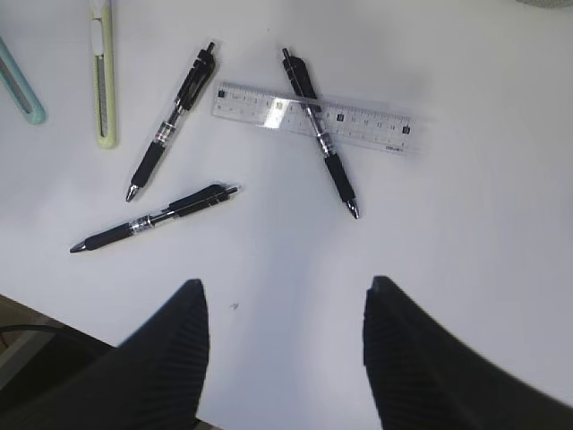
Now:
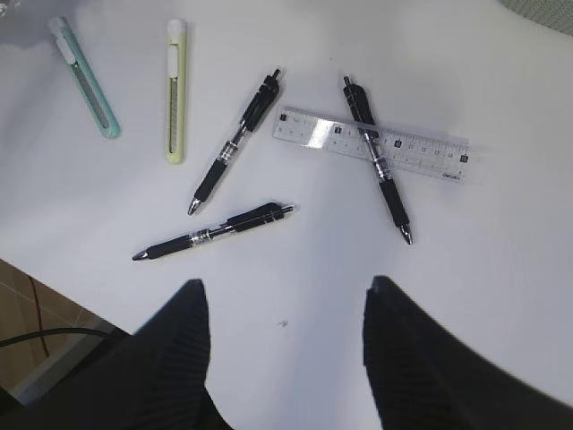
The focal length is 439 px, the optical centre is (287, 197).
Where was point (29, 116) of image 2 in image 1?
out of view
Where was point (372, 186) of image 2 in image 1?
[317, 162]
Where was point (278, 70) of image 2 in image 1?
[213, 43]
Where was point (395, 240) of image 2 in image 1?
[342, 215]
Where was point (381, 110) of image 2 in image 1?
[323, 83]
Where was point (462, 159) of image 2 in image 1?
[404, 131]
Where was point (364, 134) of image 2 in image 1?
[306, 109]
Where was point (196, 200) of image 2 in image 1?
[134, 185]
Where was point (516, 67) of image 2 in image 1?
[454, 34]
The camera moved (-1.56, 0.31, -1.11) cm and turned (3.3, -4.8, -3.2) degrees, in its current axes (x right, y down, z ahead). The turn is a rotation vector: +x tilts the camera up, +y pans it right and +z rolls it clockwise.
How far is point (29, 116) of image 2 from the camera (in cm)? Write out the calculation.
Same point in image 1: out of view, so can't triangulate
Depth by eye ≈ 42.5 cm
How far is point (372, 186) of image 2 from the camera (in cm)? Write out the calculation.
Same point in image 1: (317, 162)
Lens distortion: small
With the camera's turn undone = (317, 162) rotated by (-3.3, 4.8, 3.2) degrees = (355, 190)
Shift in x = 355 − 372 = -17 px
Pixels from centre = 355 − 287 = 68 px
Depth = (focal length × move right − pixels from centre × move ahead) ÷ shift = (439 × (-1.56) − 68 × (-1.11)) ÷ (-17) = (-684.84 − (-75.48)) ÷ (-17) = -609.36 ÷ (-17) = 35.8 cm
